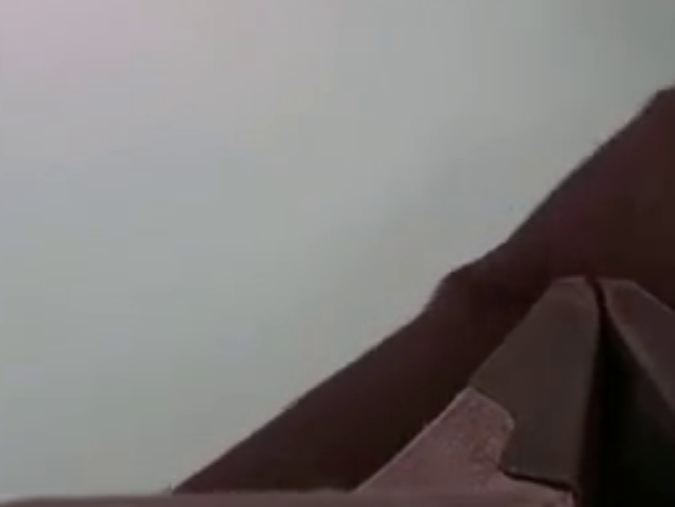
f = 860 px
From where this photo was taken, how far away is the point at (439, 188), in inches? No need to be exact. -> About 6 in
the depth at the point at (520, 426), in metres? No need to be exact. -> About 0.07 m
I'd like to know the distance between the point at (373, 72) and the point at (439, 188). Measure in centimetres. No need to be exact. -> About 4 cm
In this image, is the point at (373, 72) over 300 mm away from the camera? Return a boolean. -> False
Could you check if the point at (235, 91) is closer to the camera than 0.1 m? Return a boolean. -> False
